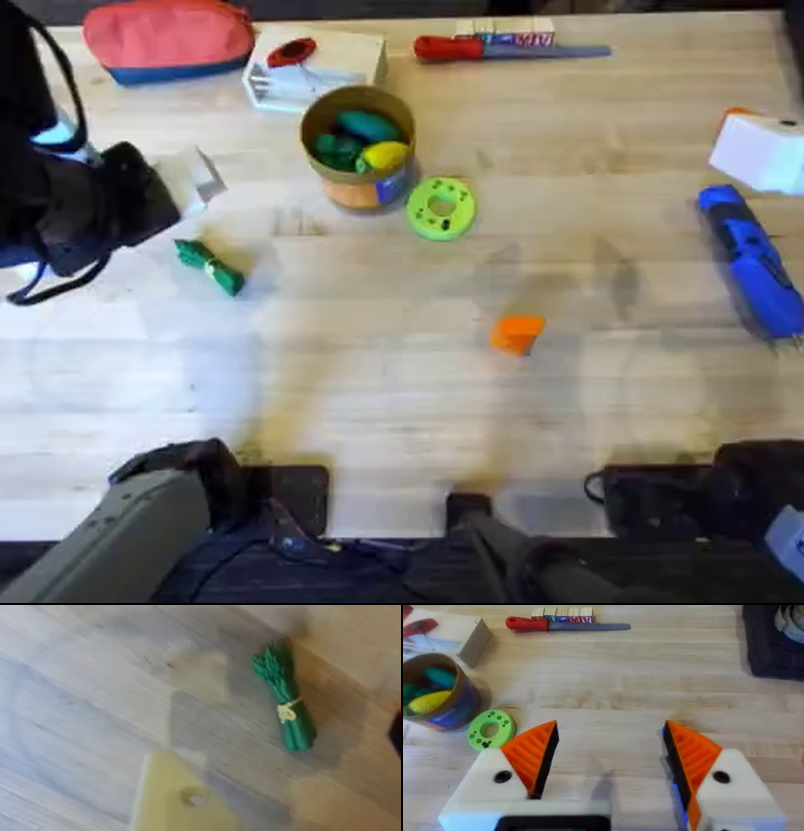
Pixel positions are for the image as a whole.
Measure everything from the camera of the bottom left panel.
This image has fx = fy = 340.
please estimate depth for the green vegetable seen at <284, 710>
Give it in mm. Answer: 277
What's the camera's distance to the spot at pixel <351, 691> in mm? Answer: 309
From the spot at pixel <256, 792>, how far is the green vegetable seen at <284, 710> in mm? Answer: 89
